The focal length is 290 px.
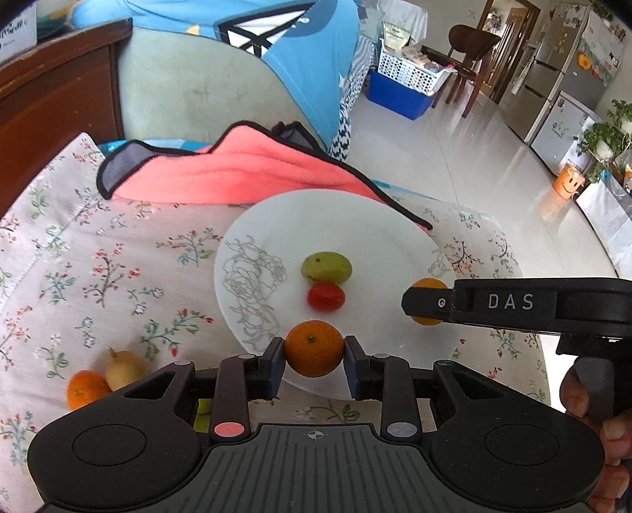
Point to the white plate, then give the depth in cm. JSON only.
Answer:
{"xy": [395, 233], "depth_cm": 28.0}

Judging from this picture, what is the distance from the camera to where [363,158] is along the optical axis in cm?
104.8

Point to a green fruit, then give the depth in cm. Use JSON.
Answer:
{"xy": [326, 267], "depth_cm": 21.3}

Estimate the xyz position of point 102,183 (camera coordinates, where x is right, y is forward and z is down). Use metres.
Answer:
(-0.237, 0.252, -0.099)

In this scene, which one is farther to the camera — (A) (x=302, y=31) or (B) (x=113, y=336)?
(A) (x=302, y=31)

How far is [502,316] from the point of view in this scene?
0.321 feet

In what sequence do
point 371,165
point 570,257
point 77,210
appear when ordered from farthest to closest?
point 570,257 → point 371,165 → point 77,210

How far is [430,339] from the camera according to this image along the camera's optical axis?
210 mm

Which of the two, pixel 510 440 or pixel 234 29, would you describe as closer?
pixel 510 440

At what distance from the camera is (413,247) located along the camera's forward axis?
272 millimetres

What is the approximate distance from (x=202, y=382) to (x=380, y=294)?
17.3 cm

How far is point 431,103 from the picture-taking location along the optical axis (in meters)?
1.465

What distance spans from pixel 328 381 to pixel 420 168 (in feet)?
3.750

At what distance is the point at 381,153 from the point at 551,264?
88.9cm

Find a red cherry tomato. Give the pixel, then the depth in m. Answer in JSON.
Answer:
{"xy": [326, 297], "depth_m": 0.206}

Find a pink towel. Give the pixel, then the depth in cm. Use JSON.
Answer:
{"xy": [237, 174], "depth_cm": 26.8}

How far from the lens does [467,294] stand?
0.115 metres

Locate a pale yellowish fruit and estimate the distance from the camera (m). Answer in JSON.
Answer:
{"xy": [123, 370], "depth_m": 0.140}

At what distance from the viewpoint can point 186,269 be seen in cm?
21.7

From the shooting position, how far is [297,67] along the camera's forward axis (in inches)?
10.49

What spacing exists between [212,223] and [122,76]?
0.291 meters

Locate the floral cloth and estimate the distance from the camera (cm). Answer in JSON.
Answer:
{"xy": [119, 257], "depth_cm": 20.8}

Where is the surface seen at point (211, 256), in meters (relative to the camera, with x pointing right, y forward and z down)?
(-0.086, 0.231, -0.014)
